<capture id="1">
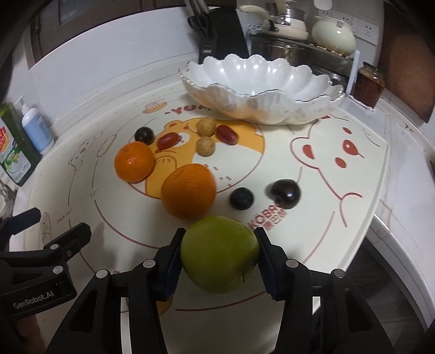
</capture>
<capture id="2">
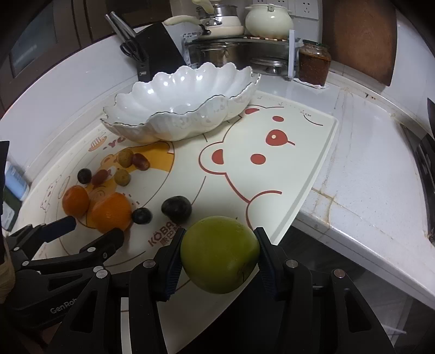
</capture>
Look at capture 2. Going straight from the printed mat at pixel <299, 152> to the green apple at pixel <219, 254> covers 18.5 centimeters.
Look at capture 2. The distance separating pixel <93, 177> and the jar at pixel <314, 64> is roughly 58.1 centimeters.
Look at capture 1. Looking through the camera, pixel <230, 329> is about 8.9 centimeters away.
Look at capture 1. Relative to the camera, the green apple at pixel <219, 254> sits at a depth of 7.9 centimeters.
